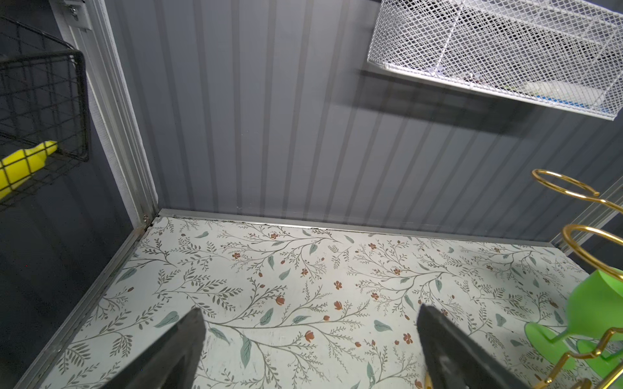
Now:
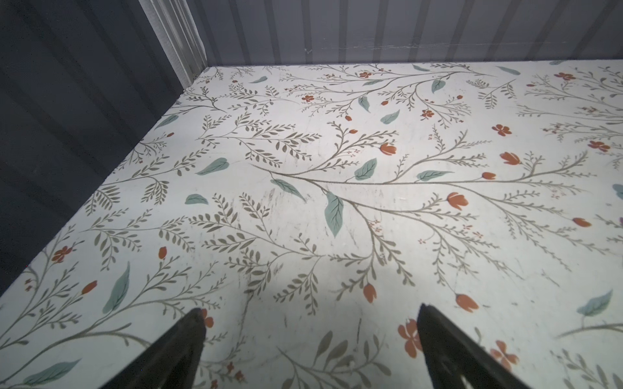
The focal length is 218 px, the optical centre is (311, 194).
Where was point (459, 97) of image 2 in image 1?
[322, 259]
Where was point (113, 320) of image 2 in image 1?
out of view
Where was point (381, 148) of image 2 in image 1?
[276, 299]
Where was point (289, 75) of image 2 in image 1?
[224, 231]
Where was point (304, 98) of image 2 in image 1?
[233, 255]
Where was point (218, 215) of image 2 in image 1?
hidden
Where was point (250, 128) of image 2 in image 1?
[195, 283]
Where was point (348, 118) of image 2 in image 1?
[260, 274]
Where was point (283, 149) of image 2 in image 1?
[217, 302]
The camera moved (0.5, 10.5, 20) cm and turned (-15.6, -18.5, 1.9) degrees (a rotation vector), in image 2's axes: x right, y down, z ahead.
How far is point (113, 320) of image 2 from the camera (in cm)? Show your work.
In image 1: out of view, so can't triangulate
Depth by eye ≈ 13.8 cm
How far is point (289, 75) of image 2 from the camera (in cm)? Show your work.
In image 1: (224, 231)
Lens distortion: small, but non-square pixels can throw off triangulation
Depth by eye ≈ 31.8 cm
